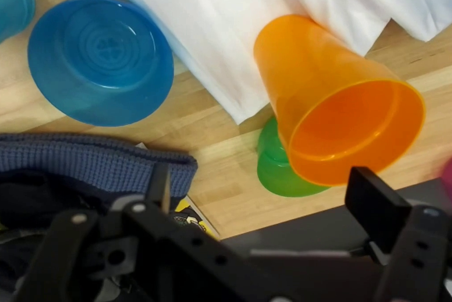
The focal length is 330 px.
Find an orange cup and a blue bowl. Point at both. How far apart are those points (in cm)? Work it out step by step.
Orange cup: at (311, 83), depth ≈ 20.5 cm
Blue bowl: at (98, 61), depth ≈ 31.4 cm
Offset in the image plane ≈ 17.3 cm
Depth offset = 31.4 − 20.5 = 10.9 cm
Straight-line distance = √(offset in the image plane² + depth offset²) = √(17.3² + 10.9²) = 20.4 cm
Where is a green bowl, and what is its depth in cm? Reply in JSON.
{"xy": [284, 173], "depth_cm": 41.4}
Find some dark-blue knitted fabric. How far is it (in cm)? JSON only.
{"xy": [93, 164], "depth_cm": 35.1}
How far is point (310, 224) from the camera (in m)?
2.159
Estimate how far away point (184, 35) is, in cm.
30.2
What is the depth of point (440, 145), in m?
0.439
